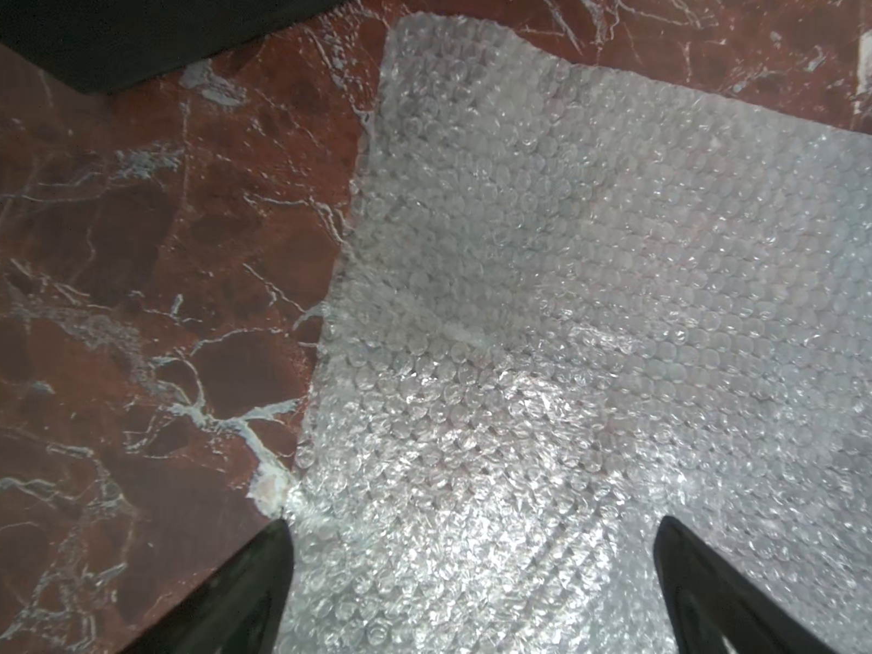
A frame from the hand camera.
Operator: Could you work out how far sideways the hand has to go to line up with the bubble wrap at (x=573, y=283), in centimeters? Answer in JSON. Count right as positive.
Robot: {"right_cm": 5.1}
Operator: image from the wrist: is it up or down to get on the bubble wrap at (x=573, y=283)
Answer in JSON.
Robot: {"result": "up"}
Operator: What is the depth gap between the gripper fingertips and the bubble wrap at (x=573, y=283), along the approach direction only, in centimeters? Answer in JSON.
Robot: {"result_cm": 11.1}
